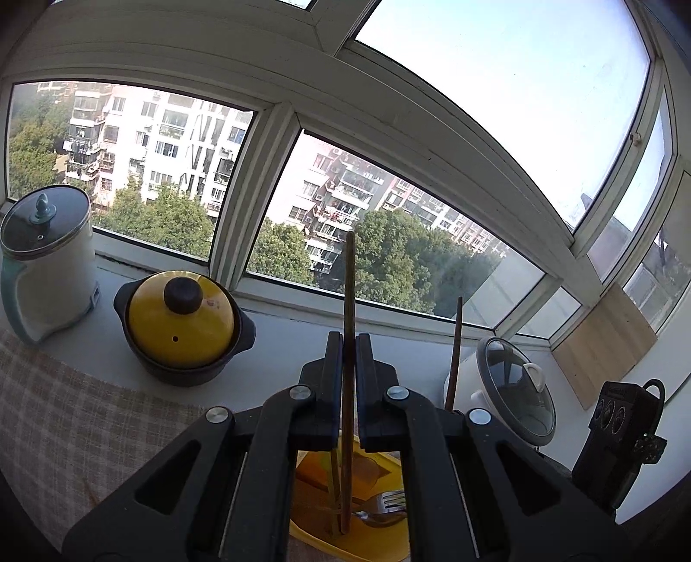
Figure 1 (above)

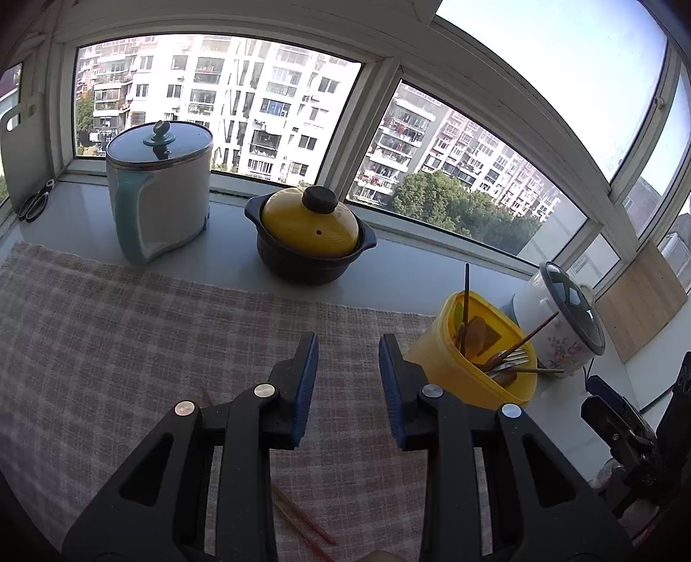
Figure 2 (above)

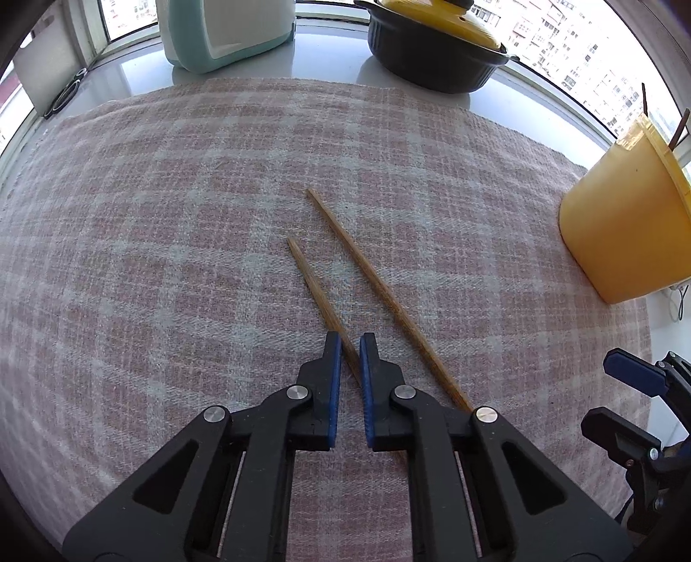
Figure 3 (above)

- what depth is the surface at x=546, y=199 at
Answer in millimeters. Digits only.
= 195
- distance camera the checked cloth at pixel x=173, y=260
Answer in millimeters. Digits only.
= 129
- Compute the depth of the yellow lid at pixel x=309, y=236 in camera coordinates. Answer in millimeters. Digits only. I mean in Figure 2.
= 333
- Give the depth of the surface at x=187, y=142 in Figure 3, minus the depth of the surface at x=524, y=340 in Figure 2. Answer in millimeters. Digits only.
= -101
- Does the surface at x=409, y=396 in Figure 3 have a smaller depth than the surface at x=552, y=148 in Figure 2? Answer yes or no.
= yes
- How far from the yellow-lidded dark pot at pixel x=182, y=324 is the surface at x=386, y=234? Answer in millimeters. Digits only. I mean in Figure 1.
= 376
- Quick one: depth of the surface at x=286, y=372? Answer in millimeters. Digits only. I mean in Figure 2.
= 87
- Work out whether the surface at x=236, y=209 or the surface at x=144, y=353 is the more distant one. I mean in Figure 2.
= surface at x=236, y=209
